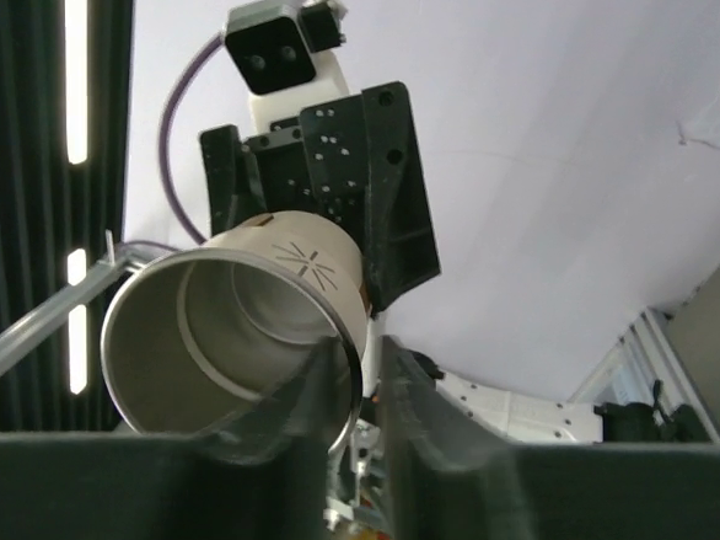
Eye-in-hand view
Does the spot at pixel [30, 46] appear closer to the camera than the spot at pixel [284, 294] in this picture? Return a boolean. false
From the camera, how far is the spot at pixel [197, 134], in mm? Roughly is fine. roughly 800 mm
Between the spot at pixel [466, 69] and the spot at pixel [463, 272], which is further from where the shot was taken? the spot at pixel [463, 272]
Is the spot at pixel [17, 298] nearer the camera than the spot at pixel [216, 491] is? Return a boolean. false
I want to know how far the spot at pixel [30, 46] is from the spot at pixel [197, 134]. Use mm. Roughly is fine. roughly 1631 mm
